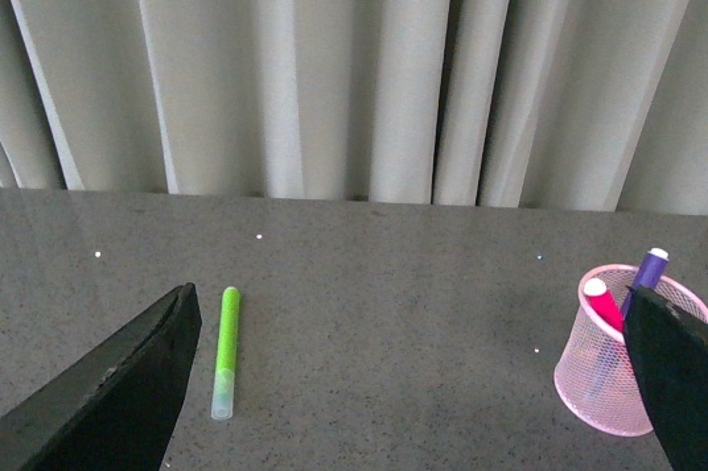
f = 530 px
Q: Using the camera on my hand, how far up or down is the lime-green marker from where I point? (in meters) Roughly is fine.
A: down 0.26 meters
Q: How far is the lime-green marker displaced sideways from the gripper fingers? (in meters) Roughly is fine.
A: left 0.12 meters
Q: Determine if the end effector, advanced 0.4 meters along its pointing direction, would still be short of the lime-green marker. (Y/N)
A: N
